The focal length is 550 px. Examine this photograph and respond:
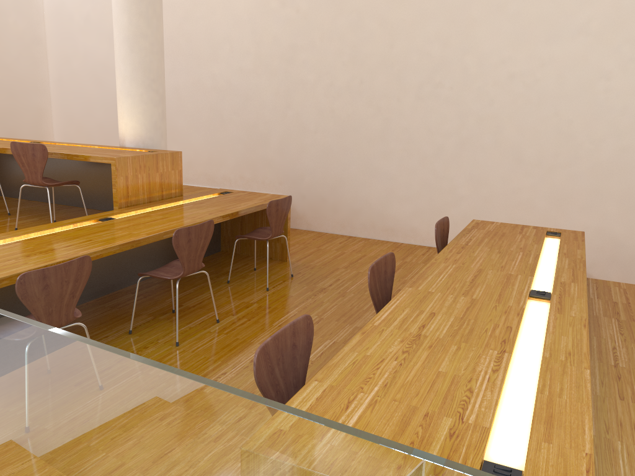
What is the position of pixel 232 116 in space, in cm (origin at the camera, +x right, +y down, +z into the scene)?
(-100, -143, 646)

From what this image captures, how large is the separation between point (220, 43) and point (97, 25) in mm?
1896

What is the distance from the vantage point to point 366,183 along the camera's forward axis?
19.4ft

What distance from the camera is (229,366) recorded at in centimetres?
299

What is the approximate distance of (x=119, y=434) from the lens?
4.73 ft

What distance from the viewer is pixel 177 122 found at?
6817 mm

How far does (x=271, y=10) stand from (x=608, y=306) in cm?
456

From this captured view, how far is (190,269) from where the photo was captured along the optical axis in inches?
130

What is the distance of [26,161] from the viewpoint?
411 centimetres

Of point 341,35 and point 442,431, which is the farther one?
point 341,35

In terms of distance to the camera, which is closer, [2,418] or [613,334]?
[2,418]

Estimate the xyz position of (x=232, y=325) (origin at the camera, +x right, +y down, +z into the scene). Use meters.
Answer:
(-0.55, 0.57, 3.54)

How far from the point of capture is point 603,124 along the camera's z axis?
488 centimetres

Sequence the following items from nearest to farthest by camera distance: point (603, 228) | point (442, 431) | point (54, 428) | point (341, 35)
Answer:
point (442, 431), point (54, 428), point (603, 228), point (341, 35)

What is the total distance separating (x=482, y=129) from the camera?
17.4ft

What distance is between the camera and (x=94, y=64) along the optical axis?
7184 millimetres

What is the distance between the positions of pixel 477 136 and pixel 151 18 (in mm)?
3183

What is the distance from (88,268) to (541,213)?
4.19 meters

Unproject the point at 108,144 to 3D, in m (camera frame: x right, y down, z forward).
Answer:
(-2.80, -1.25, 7.36)

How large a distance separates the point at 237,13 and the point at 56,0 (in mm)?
2828

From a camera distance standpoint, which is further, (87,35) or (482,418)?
(87,35)

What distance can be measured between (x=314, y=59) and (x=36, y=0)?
410 cm

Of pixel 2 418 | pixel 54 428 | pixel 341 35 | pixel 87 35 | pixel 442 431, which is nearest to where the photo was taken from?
pixel 442 431
